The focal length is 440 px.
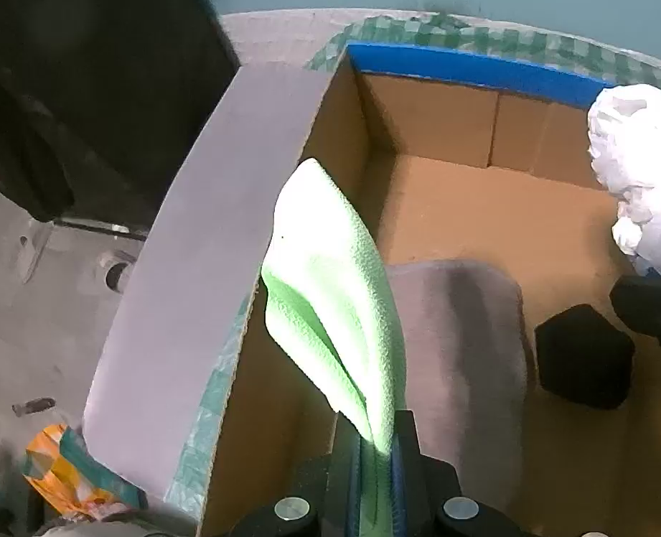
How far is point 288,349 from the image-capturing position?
0.11 metres

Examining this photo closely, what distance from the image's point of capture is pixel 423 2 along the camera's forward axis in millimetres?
760

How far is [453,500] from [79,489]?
1.04 m

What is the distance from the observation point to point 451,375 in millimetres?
231

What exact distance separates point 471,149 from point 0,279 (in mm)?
1750

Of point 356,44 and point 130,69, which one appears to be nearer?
point 356,44

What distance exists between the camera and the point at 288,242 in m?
0.12

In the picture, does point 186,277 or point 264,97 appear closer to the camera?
point 186,277

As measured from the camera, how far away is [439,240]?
0.30 meters

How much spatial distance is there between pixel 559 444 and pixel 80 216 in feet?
4.65

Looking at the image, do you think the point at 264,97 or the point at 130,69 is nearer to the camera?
the point at 264,97

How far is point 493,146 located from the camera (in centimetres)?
29.0

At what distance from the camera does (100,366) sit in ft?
1.05

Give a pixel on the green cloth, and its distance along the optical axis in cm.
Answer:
(337, 314), 10.7 cm

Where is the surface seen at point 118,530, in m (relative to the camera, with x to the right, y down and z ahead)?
(-0.468, 0.538, 0.733)

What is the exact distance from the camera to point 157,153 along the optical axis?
0.86 metres

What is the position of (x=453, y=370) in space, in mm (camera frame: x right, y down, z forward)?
(68, 56, 233)

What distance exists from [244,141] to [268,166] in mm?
41
